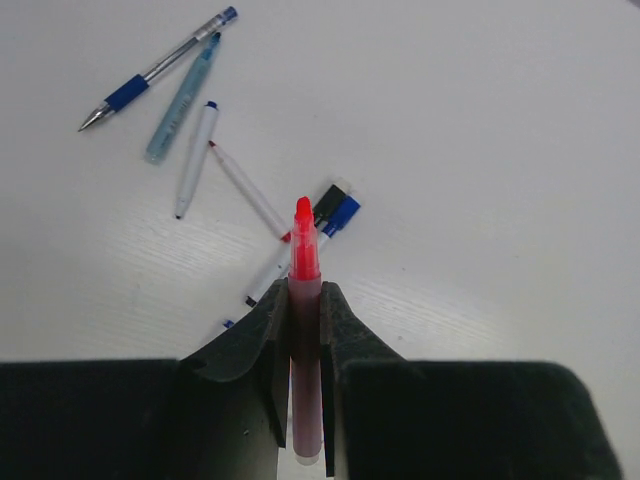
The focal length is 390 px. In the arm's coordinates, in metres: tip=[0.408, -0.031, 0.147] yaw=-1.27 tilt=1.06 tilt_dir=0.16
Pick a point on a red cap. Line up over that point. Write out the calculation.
Red cap: at (305, 267)
Spot straight below the gripper: (307, 288)
Offset right in the image ~ -0.006 m
Offset up in the image ~ 0.006 m
Image right, in the arm's axes = (cos(yaw), sin(yaw)) = (cos(-1.27), sin(-1.27)) = (0.296, -0.955)
Image up, in the arm's axes = (-sin(yaw), cos(yaw)) = (0.955, 0.296)
Move = offset right * image right + offset up * image up = -0.006 * (0.296, -0.955) + 0.006 * (0.955, 0.296) = (0.004, 0.008) m
New position = tip + move = (0.408, -0.031) + (0.004, 0.008) = (0.412, -0.023) m
Length of the move = sqrt(0.004**2 + 0.008**2) = 0.009 m
Lined up before the move (within 0.02 m)? 0.009 < 0.02, so yes
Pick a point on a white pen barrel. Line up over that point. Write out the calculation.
White pen barrel: at (236, 174)
Spot straight below the gripper: (307, 288)
Offset right in the image ~ -0.026 m
Offset up in the image ~ 0.086 m
Image right, in the arm's axes = (cos(yaw), sin(yaw)) = (cos(-1.27), sin(-1.27)) = (0.296, -0.955)
Image up, in the arm's axes = (-sin(yaw), cos(yaw)) = (0.955, 0.296)
Move = offset right * image right + offset up * image up = -0.026 * (0.296, -0.955) + 0.086 * (0.955, 0.296) = (0.074, 0.050) m
New position = tip + move = (0.408, -0.031) + (0.074, 0.050) = (0.482, 0.019) m
Length of the move = sqrt(0.074**2 + 0.050**2) = 0.089 m
Lined up before the move (within 0.02 m)? 0.089 >= 0.02, so no
